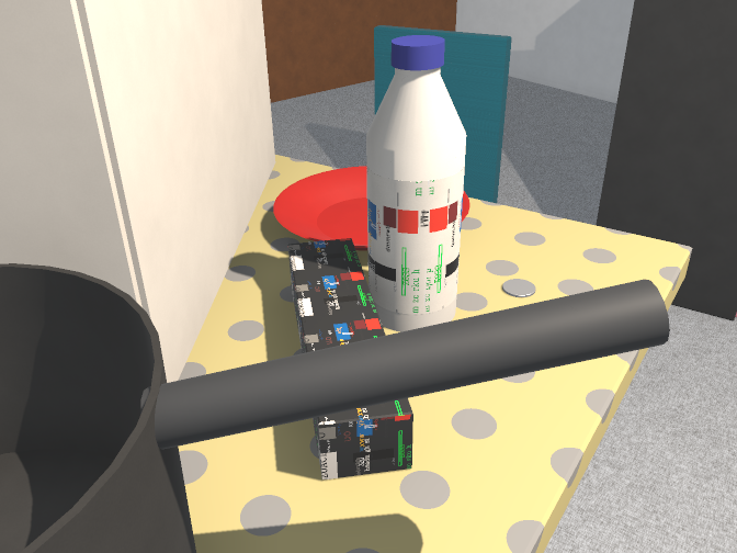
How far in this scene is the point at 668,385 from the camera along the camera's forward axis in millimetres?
1546

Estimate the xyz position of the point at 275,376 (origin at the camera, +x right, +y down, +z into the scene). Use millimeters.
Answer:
(-31, 33, 224)

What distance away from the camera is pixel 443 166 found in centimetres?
39.8

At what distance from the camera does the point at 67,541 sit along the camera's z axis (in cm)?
18.2

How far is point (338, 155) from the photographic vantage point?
2.822m

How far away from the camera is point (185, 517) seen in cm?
26.9

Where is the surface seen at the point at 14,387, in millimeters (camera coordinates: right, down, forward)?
(-180, 56, 337)

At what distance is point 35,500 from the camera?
1.073 feet

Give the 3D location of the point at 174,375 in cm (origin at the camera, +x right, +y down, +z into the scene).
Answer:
(-11.7, 6.0, 40.7)

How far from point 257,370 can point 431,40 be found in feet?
0.791

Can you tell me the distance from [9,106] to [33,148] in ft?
0.069

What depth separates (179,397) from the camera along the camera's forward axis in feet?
0.735

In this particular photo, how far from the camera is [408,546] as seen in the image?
310 millimetres

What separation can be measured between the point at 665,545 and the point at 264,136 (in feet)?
3.248

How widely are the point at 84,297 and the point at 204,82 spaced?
0.216 metres

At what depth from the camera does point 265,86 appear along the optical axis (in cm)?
67.0
